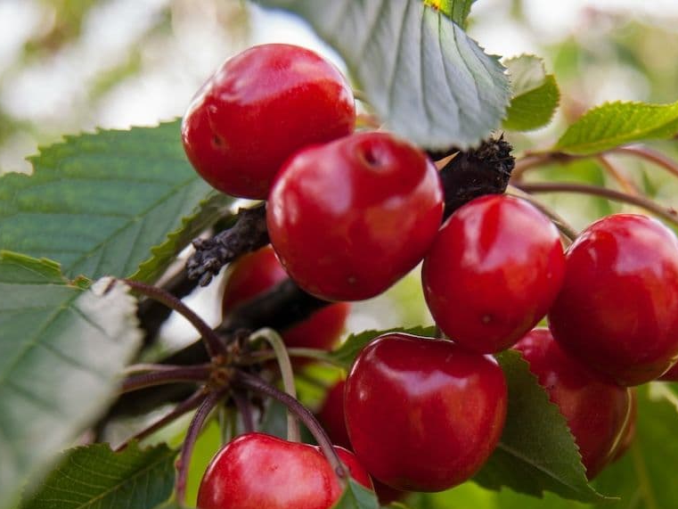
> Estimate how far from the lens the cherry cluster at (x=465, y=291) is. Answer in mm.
~161 millimeters
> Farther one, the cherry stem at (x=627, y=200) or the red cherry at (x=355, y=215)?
the cherry stem
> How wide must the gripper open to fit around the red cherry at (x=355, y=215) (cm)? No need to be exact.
~2 centimeters
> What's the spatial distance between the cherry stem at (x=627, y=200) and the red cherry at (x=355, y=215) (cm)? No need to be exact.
~7 centimeters
